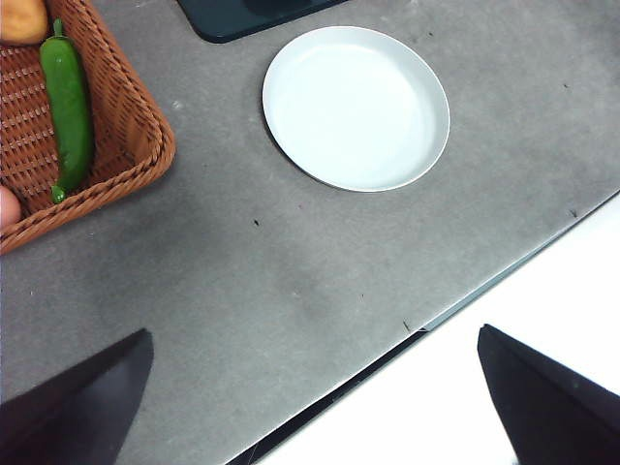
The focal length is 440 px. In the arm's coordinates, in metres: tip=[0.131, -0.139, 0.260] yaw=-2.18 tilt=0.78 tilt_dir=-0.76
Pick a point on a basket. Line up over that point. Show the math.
Basket: pixel (134, 139)
Going straight down, the gripper lands at: (272, 394)
Offset right in the image ≈ -0.122 m
Offset up in the image ≈ 0.190 m
Image right, in the arm's axes = (cos(yaw), sin(yaw)) = (cos(-2.18), sin(-2.18)) = (-0.572, -0.820)
Image up, in the arm's axes = (-sin(yaw), cos(yaw)) = (0.820, -0.572)
Move = offset right × image right + offset up × image up = -0.122 × (-0.572, -0.820) + 0.190 × (0.820, -0.572) = (0.226, -0.009) m
Goal = tip + move = (0.131, -0.139) + (0.226, -0.009) = (0.357, -0.148) m
Distance to move = √(0.226² + (-0.009)²) = 0.226 m
Lined up before the move (within 0.02 m)? 0.226 ≥ 0.02, so no
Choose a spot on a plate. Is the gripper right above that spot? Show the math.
Plate: pixel (356, 108)
Going straight down, the gripper lands at: (272, 394)
Offset right in the image ≈ 0.071 m
Offset up in the image ≈ 0.270 m
Image right, in the arm's axes = (cos(yaw), sin(yaw)) = (cos(-2.18), sin(-2.18)) = (-0.572, -0.820)
Image up, in the arm's axes = (-sin(yaw), cos(yaw)) = (0.820, -0.572)
Move = offset right × image right + offset up × image up = 0.071 × (-0.572, -0.820) + 0.270 × (0.820, -0.572) = (0.181, -0.213) m
Goal = tip + move = (0.131, -0.139) + (0.181, -0.213) = (0.312, -0.352) m
Distance to move = √(0.181² + (-0.213)²) = 0.280 m
Lined up (within 0.02 m)? 0.280 ≥ 0.02, so no
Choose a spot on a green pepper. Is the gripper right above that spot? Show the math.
Green pepper: pixel (61, 63)
Going straight down, the gripper lands at: (272, 394)
Offset right in the image ≈ -0.184 m
Offset up in the image ≈ 0.248 m
Image right, in the arm's axes = (cos(yaw), sin(yaw)) = (cos(-2.18), sin(-2.18)) = (-0.572, -0.820)
Image up, in the arm's axes = (-sin(yaw), cos(yaw)) = (0.820, -0.572)
Move = offset right × image right + offset up × image up = -0.184 × (-0.572, -0.820) + 0.248 × (0.820, -0.572) = (0.309, 0.009) m
Goal = tip + move = (0.131, -0.139) + (0.309, 0.009) = (0.440, -0.130) m
Distance to move = √(0.309² + 0.009²) = 0.309 m
Lined up (within 0.02 m)? 0.309 ≥ 0.02, so no
